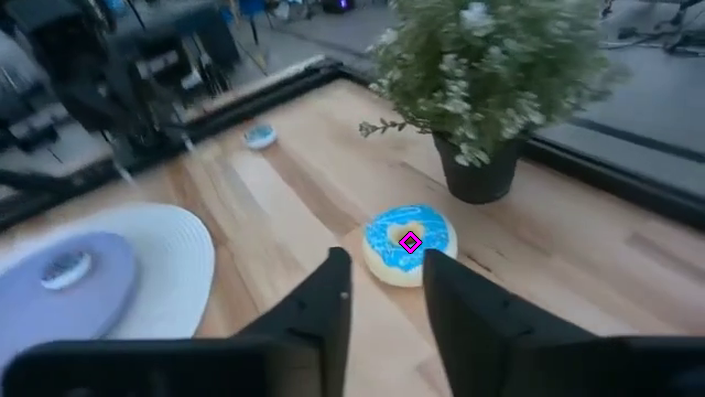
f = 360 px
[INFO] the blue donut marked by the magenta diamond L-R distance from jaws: right 38 millimetres
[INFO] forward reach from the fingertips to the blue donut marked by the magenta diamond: 186 millimetres
